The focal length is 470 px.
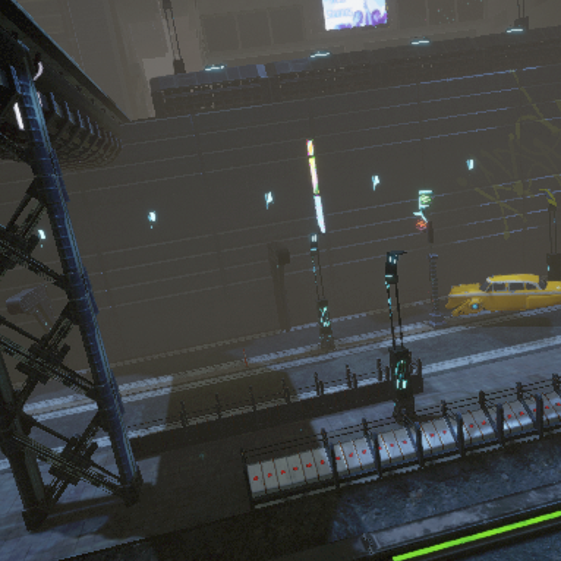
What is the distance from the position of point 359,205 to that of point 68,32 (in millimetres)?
25824

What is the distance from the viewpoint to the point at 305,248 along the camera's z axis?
2588 cm

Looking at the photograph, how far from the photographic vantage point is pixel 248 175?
24.7m

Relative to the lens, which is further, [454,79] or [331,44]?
[331,44]

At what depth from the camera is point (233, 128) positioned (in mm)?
24367

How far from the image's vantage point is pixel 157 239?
2473 centimetres

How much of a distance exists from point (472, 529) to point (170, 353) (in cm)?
1809

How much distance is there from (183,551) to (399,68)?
24652 mm

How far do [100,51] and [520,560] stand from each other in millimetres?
39698

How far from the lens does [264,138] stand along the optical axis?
24503 millimetres

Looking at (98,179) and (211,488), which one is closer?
(211,488)

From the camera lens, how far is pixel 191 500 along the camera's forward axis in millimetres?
12780

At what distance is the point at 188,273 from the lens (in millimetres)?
25309

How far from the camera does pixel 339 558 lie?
10420 mm

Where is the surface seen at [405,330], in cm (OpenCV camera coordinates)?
(622, 251, 2323)

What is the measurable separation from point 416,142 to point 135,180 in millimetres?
15086

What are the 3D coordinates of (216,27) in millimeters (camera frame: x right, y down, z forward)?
(-4993, -19686, 37351)

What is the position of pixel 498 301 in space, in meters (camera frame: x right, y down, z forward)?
(10.02, 0.97, 21.35)

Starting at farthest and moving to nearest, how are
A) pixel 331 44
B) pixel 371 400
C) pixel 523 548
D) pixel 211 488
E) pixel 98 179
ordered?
pixel 331 44
pixel 98 179
pixel 371 400
pixel 211 488
pixel 523 548

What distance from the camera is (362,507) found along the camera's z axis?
1212 centimetres

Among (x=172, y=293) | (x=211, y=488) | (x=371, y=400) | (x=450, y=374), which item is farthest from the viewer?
(x=172, y=293)

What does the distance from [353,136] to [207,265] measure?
34.1 ft

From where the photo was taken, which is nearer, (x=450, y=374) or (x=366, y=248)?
(x=450, y=374)
